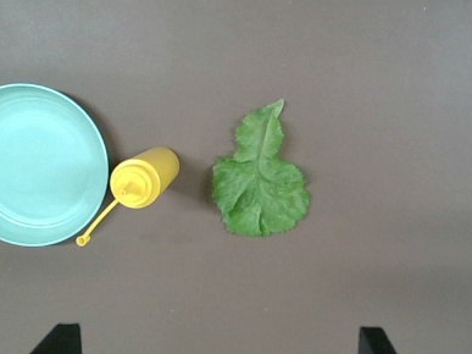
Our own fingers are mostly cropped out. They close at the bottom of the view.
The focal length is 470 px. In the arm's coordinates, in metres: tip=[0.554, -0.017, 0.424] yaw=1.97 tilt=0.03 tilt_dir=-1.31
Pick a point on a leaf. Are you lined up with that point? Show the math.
Leaf: at (259, 193)
Where the gripper would land: (252, 176)
Offset right in the picture ≈ 0.008 m
Offset up in the picture ≈ -0.021 m
Picture right, in the arm's axes = (cos(yaw), sin(yaw)) = (cos(1.97), sin(1.97)) = (-0.389, 0.921)
Picture up, in the arm's axes = (-sin(yaw), cos(yaw)) = (-0.921, -0.389)
Move = offset right × picture right + offset up × picture up = 0.008 × (-0.389, 0.921) + (-0.021) × (-0.921, -0.389) = (0.016, 0.016) m
New position = tip + move = (0.554, -0.017) + (0.016, 0.016) = (0.570, -0.001) m
Distance to move = √(0.016² + 0.016²) = 0.023 m
Lined up (within 0.02 m)? 0.023 ≥ 0.02, so no
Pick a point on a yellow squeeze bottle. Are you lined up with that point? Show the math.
Yellow squeeze bottle: at (143, 176)
Where the gripper would land: (252, 176)
Offset right in the picture ≈ -0.098 m
Offset up in the picture ≈ 0.021 m
Picture right, in the arm's axes = (cos(yaw), sin(yaw)) = (cos(1.97), sin(1.97)) = (-0.389, 0.921)
Picture up, in the arm's axes = (-sin(yaw), cos(yaw)) = (-0.921, -0.389)
Move = offset right × picture right + offset up × picture up = -0.098 × (-0.389, 0.921) + 0.021 × (-0.921, -0.389) = (0.019, -0.098) m
New position = tip + move = (0.554, -0.017) + (0.019, -0.098) = (0.573, -0.115) m
Distance to move = √(0.019² + (-0.098)²) = 0.100 m
Lined up (within 0.02 m)? 0.100 ≥ 0.02, so no
